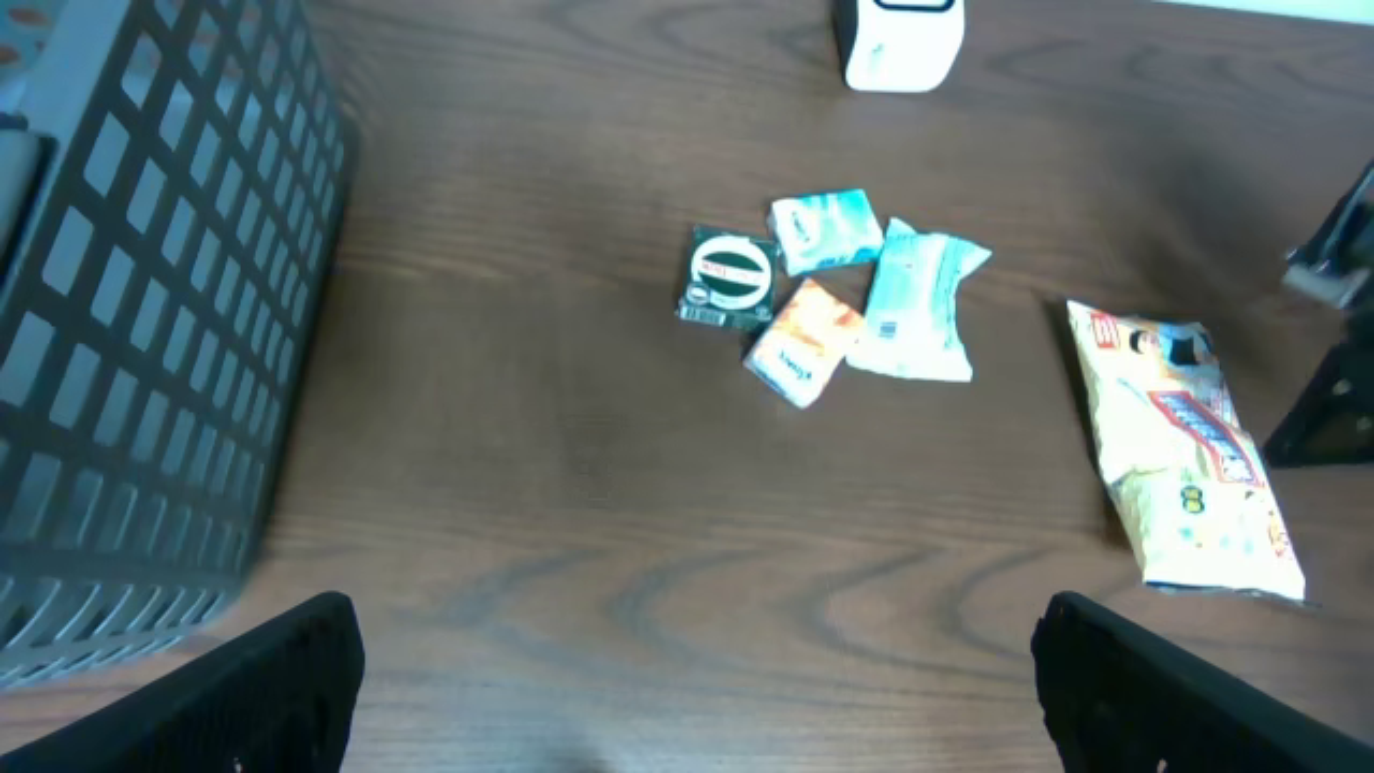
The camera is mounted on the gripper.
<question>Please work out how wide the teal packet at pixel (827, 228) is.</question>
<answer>7.3 centimetres</answer>
